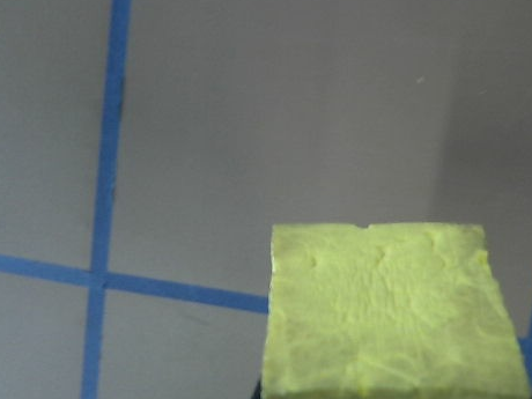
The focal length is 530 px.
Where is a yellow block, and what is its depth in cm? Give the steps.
Pixel: (389, 339)
Endpoints: (266, 338), (516, 338)
Apparent span = 516 − 266 = 250 px
Real span ≈ 6.0 cm
Depth = focal length × real span ÷ apparent span = 530 × 6.0 ÷ 250 = 12.7 cm
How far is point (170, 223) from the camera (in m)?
0.292
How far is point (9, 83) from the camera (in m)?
0.287
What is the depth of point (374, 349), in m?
0.124
